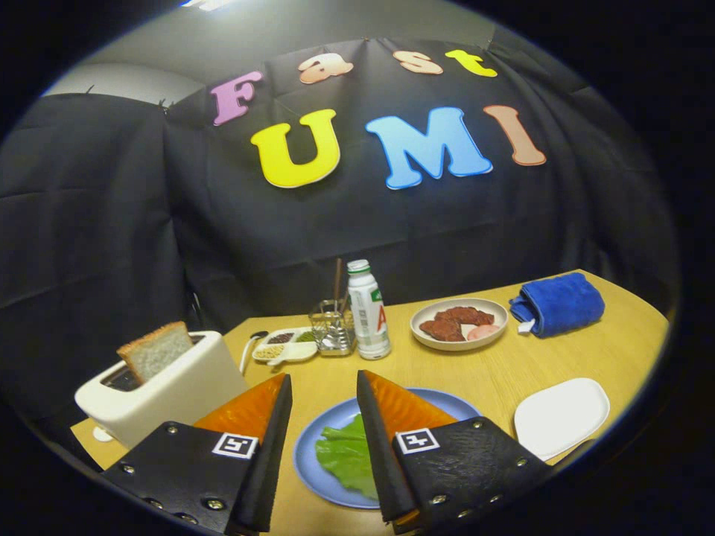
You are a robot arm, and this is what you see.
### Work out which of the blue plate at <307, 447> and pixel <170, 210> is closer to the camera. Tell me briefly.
Going with the blue plate at <307, 447>.

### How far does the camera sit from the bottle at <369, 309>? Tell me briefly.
I'd estimate 42.0 centimeters.

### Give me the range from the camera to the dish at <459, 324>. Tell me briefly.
Around 47.2 centimeters.

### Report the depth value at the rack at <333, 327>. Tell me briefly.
49.7 centimeters from the camera.

